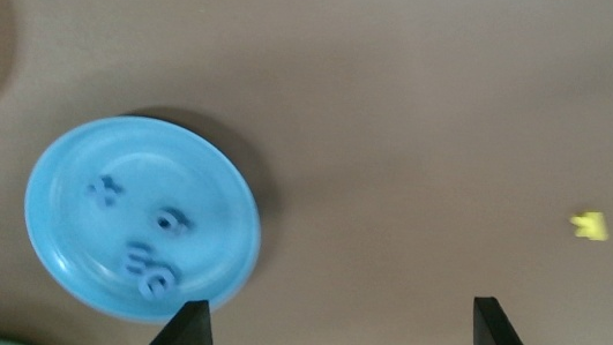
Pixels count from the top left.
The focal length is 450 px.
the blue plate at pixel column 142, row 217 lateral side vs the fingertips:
left
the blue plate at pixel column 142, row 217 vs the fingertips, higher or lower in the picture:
higher
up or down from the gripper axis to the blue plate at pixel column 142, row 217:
down
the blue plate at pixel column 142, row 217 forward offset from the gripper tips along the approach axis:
9.6 in
